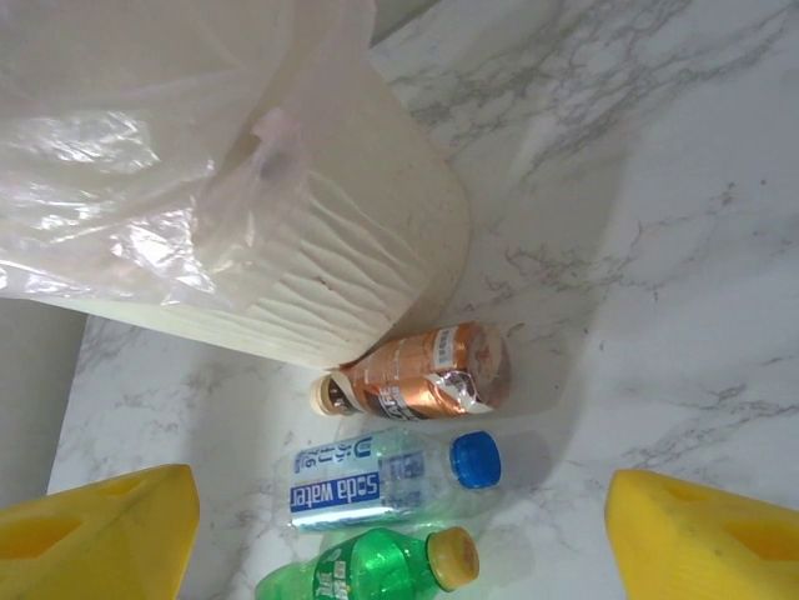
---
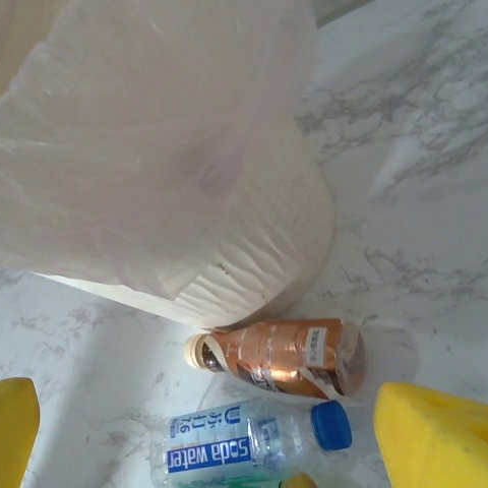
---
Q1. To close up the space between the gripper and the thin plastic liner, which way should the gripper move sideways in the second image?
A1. left

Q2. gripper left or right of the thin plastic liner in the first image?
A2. right

